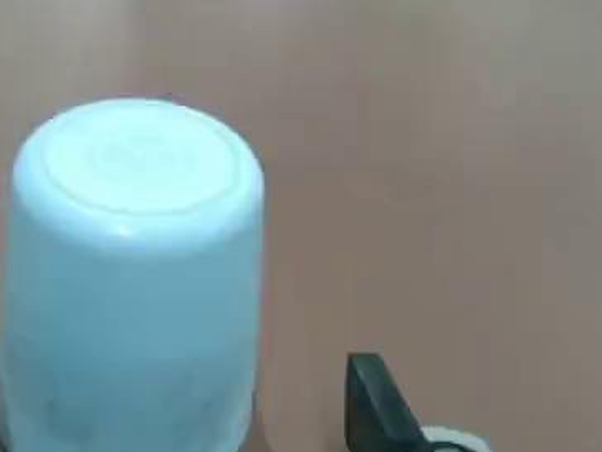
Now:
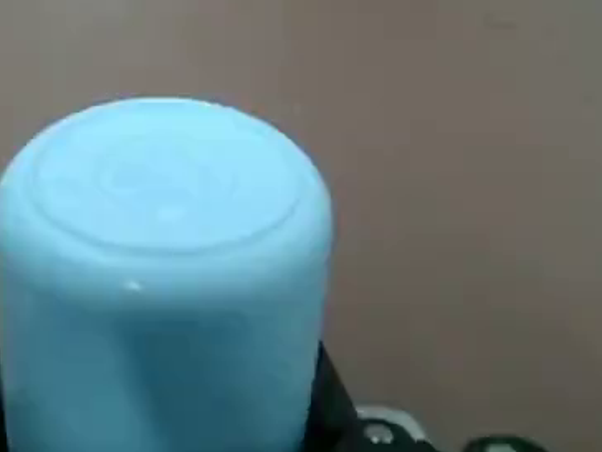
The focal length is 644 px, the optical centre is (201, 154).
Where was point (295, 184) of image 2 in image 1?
moved
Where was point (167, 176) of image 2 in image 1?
moved
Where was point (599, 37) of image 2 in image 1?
[412, 1]
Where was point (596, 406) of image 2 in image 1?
[295, 148]
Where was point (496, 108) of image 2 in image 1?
[304, 10]
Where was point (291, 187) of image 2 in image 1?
moved
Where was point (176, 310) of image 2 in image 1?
moved
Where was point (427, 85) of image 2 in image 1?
out of view
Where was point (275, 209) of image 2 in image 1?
moved
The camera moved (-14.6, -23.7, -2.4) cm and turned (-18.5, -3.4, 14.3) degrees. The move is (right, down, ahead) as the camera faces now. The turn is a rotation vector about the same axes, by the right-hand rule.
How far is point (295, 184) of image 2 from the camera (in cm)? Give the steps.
Same point in image 1: it moved, so can't triangulate
Estimated depth ≈ 10.2 cm
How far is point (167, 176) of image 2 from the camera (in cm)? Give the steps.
Same point in image 1: it moved, so can't triangulate
Estimated depth ≈ 10.2 cm
